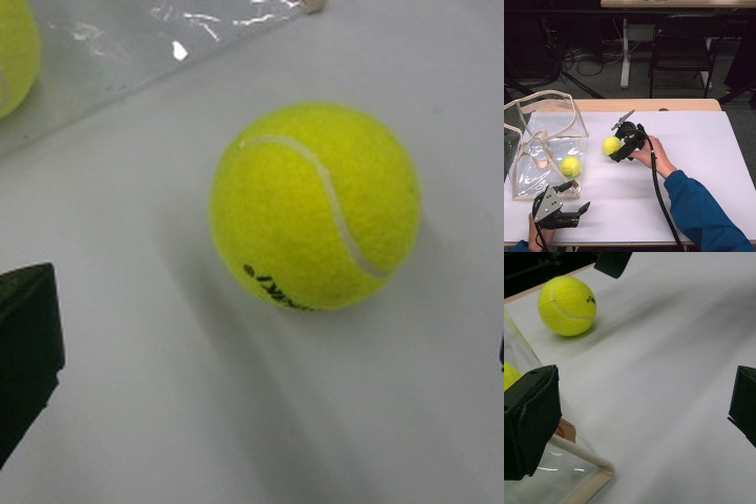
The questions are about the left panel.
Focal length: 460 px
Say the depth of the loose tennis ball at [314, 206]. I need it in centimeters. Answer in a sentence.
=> Relative to the camera, the loose tennis ball at [314, 206] sits at a depth of 11.9 cm.
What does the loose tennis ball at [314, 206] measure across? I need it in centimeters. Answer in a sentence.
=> The width of the loose tennis ball at [314, 206] is 6.1 cm.
